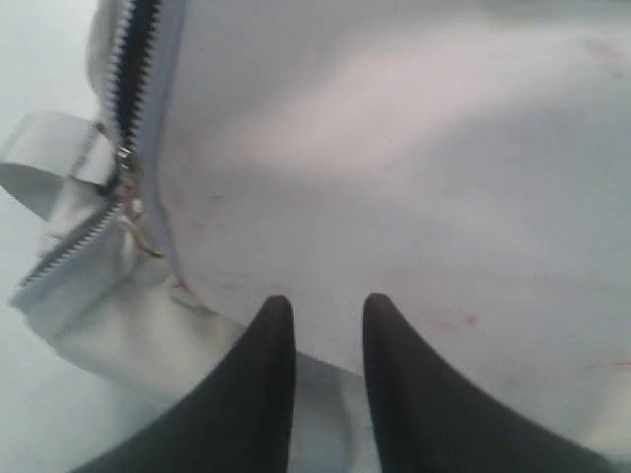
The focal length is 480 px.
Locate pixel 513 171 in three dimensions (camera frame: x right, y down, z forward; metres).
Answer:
(0.079, -0.017, 0.195)

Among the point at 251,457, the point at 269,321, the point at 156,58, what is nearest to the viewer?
the point at 251,457

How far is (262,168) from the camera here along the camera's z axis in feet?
0.674

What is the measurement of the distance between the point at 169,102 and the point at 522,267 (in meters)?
0.157

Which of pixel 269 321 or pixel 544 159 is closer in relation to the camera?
pixel 269 321

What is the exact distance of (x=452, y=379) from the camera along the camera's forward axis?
8.0cm

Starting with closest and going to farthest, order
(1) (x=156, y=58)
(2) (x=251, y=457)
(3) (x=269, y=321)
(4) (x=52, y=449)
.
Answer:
(2) (x=251, y=457) < (3) (x=269, y=321) < (1) (x=156, y=58) < (4) (x=52, y=449)

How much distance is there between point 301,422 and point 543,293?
136mm

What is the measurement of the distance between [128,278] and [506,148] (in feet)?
0.641

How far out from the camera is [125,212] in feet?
0.868

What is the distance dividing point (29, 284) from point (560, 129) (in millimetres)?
246

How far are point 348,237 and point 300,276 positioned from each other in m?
0.028

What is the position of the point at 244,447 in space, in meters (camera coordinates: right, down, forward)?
(-0.009, 0.029, 0.062)

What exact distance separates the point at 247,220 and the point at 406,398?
147 mm

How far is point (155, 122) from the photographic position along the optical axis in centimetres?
20.0

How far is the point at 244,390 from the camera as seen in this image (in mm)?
78

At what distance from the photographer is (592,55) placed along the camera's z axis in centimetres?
19.3

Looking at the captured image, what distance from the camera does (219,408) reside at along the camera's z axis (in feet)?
0.240

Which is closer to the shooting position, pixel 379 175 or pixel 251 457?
pixel 251 457

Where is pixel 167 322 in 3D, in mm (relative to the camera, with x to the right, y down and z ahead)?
(-77, 56, 254)

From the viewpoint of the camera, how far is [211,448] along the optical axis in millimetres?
62

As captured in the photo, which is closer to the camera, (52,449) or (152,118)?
(152,118)

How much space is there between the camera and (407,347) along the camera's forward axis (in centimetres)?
9.0
